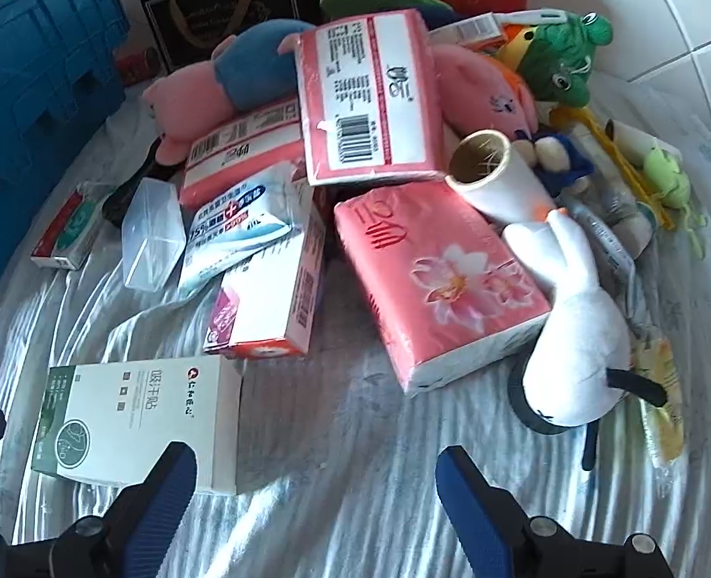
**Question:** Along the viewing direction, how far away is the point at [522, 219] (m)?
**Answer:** 0.222m

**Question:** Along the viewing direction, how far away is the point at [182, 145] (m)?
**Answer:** 0.321m

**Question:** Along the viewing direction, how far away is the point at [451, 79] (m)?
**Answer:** 0.250m

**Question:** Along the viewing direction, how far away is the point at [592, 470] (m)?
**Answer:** 0.180m

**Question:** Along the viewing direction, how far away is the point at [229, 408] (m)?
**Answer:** 0.198m

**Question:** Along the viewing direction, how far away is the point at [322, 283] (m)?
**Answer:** 0.258m

